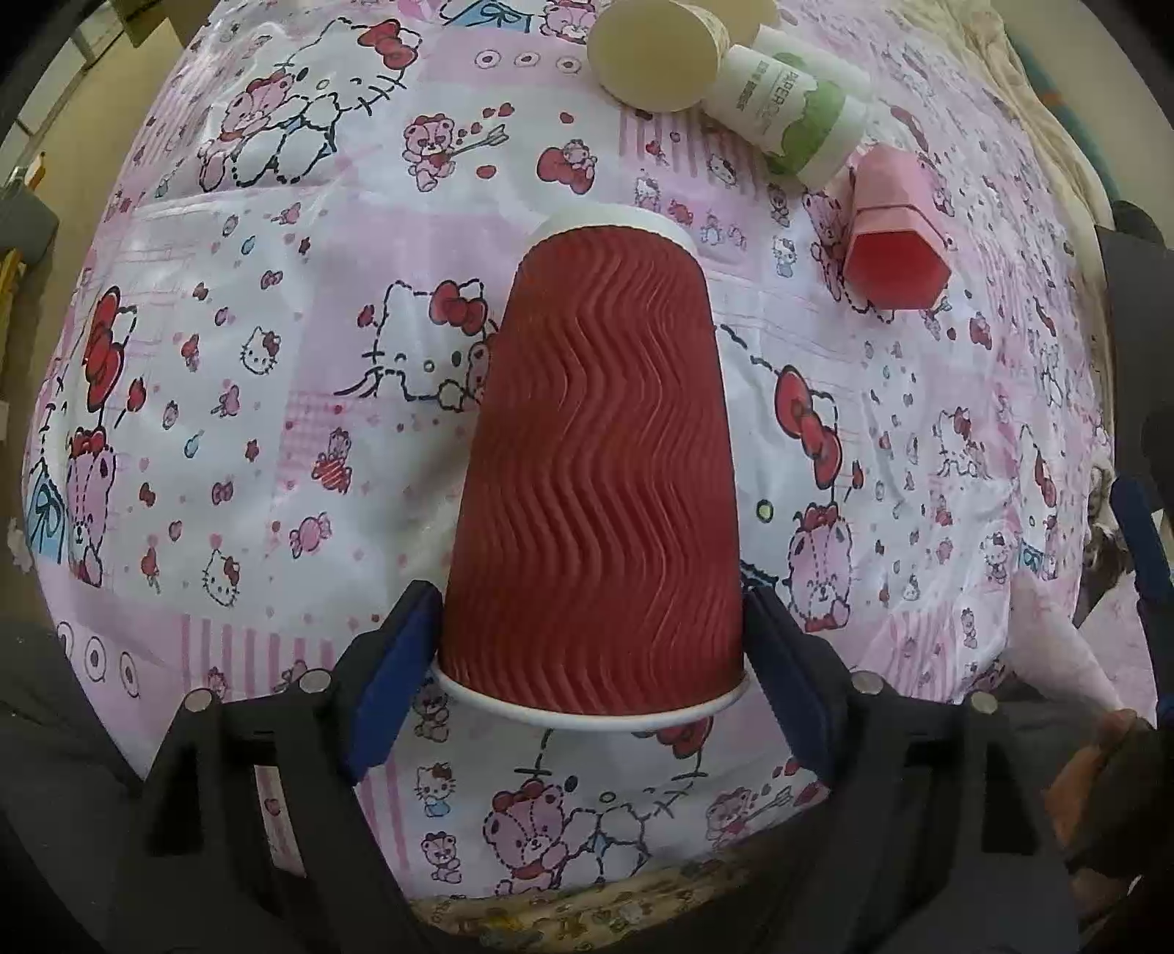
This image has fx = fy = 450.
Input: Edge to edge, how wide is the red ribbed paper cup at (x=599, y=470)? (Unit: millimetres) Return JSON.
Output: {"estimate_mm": 63}
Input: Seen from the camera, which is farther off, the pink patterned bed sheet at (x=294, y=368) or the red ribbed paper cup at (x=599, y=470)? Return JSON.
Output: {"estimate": "pink patterned bed sheet"}
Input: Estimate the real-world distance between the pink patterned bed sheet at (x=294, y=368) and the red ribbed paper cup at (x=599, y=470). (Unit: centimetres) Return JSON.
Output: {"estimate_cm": 12.4}
